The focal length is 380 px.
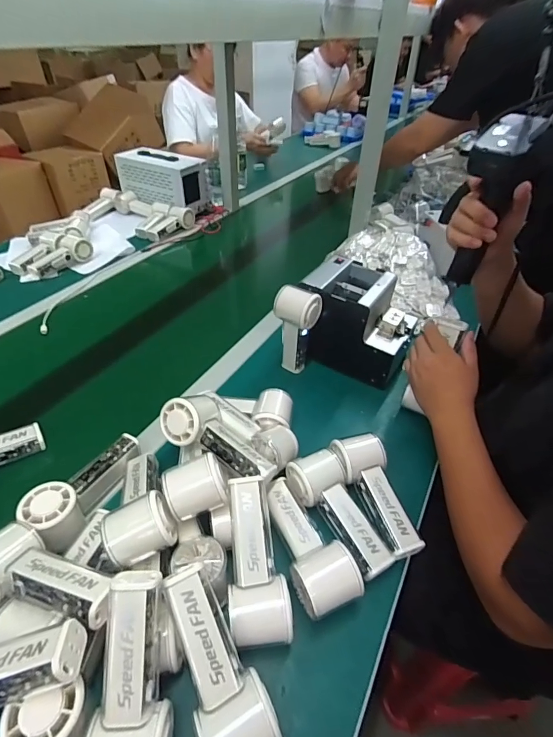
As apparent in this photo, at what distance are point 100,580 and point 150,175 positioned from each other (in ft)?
3.716

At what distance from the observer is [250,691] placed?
314mm

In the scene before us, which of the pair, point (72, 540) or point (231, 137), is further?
point (231, 137)

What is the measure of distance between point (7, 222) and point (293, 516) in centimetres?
258.1

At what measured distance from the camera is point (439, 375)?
51.9cm

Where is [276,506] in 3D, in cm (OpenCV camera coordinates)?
(0.0, 16.4, 45.6)

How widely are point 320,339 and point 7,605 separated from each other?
0.536m

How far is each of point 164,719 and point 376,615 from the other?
8.73 inches

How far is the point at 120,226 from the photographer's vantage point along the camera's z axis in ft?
3.912

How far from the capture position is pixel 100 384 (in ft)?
2.200

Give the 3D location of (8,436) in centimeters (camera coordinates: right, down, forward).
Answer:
(-37.0, 9.3, 52.4)

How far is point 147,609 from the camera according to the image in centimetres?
31.0

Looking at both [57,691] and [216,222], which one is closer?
[57,691]

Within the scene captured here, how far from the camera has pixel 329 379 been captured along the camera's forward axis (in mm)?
670

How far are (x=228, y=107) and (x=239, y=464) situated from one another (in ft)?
3.427

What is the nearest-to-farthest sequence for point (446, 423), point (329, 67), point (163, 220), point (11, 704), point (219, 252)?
point (11, 704) → point (446, 423) → point (163, 220) → point (219, 252) → point (329, 67)

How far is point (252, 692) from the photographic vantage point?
31.3 cm

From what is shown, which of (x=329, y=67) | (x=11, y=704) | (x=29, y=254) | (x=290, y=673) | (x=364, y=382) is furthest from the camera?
(x=329, y=67)

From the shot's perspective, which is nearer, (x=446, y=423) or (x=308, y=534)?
(x=308, y=534)

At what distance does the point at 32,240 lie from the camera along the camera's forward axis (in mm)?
984

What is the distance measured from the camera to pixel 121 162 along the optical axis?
114.6 cm

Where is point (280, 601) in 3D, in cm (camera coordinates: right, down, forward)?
(0.4, 21.5, 35.5)

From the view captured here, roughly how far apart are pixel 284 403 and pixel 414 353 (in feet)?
0.660
